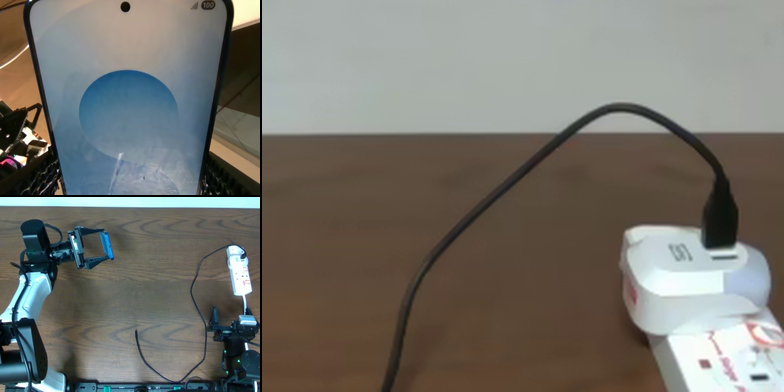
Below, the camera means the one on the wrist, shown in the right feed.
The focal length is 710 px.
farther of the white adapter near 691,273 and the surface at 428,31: surface at 428,31
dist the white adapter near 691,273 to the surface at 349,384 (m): 0.174
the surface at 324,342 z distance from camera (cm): 36.6
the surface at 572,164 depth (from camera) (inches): 22.5
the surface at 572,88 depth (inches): 24.4
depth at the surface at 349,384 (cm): 33.9
